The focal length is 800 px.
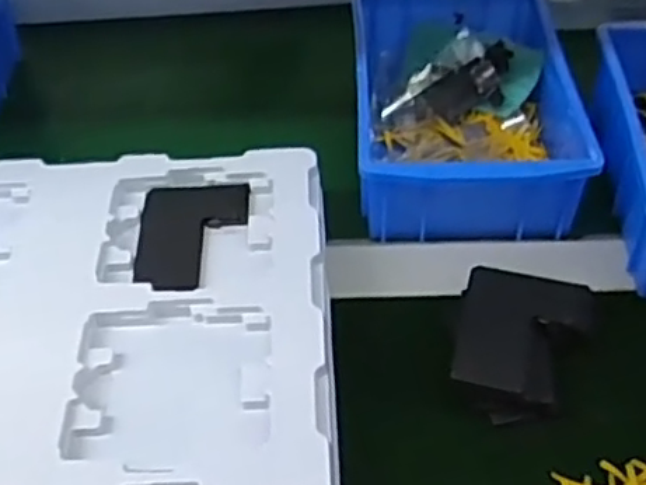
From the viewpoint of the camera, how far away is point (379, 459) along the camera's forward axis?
37.9 cm

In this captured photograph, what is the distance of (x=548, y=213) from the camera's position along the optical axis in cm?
47.8

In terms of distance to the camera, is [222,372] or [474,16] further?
[474,16]

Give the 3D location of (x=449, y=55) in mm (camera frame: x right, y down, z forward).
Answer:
(89, -131, 566)

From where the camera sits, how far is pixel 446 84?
55.2 centimetres

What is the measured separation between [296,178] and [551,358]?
0.566 feet

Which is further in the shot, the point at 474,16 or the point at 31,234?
the point at 474,16

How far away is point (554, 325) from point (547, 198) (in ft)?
0.293

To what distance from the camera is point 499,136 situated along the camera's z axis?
539 mm

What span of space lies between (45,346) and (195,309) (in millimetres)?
75

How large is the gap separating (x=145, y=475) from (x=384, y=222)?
21.0 cm

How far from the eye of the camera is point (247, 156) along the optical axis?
1.587ft

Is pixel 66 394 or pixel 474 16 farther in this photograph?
pixel 474 16

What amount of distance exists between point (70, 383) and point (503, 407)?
0.206 m

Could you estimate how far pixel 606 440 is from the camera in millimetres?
388

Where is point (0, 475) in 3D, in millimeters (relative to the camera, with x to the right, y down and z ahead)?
(-137, 99, 339)

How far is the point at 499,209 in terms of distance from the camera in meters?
0.473

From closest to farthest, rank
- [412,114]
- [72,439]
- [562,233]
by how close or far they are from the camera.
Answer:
[72,439] → [562,233] → [412,114]

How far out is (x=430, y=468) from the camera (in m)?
0.379

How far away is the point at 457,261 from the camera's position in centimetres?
47.1

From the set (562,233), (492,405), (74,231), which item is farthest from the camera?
(562,233)

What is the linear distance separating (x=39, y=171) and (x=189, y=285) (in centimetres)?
13.3

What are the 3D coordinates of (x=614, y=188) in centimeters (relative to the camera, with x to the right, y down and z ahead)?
(18.0, -3.3, 50.0)
